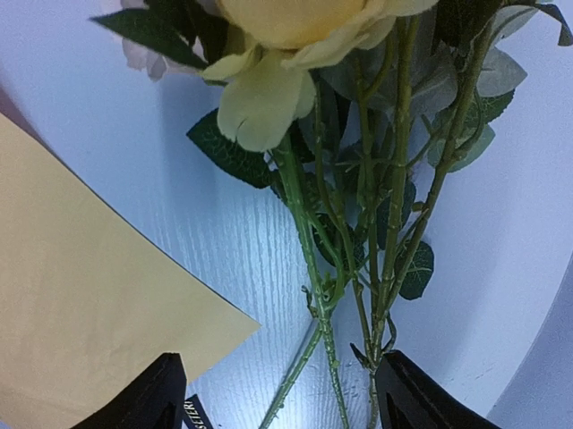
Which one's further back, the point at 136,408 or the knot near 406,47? I don't see the knot anywhere in the frame.
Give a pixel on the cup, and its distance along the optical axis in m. I can't find the cup in this picture.
